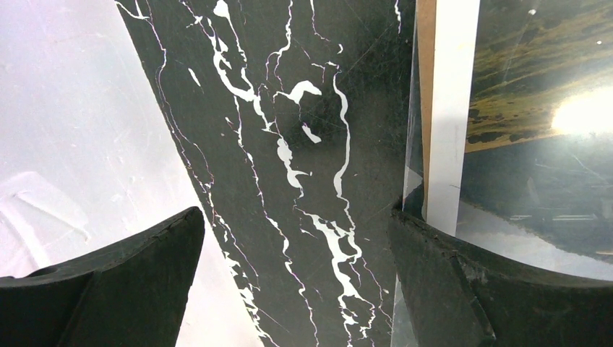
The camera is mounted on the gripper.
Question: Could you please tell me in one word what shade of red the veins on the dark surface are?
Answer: White

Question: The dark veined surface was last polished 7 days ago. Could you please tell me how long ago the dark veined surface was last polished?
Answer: 7 days ago

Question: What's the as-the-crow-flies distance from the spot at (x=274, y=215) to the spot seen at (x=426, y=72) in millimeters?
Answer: 115

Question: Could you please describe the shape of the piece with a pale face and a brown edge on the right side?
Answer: It is a long, narrow, straight strip.

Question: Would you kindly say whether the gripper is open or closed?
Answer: The gripper is open, with a gap between its two fingers.

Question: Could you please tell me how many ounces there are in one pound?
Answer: There are 16 ounces in one pound.

